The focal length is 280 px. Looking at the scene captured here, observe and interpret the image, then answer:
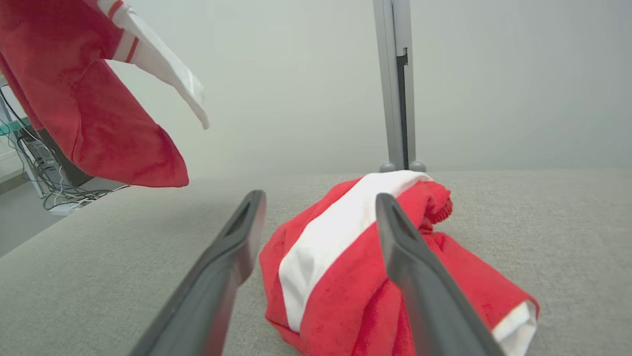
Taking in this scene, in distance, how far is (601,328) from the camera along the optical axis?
0.159 metres

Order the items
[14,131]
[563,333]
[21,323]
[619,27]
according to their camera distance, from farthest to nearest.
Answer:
[14,131], [619,27], [21,323], [563,333]

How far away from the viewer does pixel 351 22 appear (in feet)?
1.869

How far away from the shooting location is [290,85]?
67.9cm

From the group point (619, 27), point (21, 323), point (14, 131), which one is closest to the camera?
point (21, 323)

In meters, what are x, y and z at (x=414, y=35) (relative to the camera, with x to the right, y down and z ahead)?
(0.193, -0.278, 0.542)

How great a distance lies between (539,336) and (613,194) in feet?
0.694

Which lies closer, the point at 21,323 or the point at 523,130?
the point at 21,323

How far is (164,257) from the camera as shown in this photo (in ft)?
1.041

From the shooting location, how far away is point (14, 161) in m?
2.193

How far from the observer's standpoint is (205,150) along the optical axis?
0.873 metres

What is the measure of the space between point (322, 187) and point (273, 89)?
397 mm

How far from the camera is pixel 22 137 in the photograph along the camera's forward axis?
5.329 feet

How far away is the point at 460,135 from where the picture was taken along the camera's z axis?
59.9cm

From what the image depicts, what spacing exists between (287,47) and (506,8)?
43.1 centimetres

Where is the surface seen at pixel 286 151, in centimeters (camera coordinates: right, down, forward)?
(-8.0, -7.4, 77.2)

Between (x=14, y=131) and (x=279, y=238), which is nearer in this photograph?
(x=279, y=238)

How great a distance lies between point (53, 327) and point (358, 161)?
61.1 centimetres

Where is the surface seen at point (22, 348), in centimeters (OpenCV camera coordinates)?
(-27.9, 16.2, 24.7)

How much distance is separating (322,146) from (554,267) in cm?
57.0

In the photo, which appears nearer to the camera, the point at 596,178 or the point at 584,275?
the point at 584,275

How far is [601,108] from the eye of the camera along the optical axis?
1.586ft

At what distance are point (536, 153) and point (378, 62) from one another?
15.05 inches
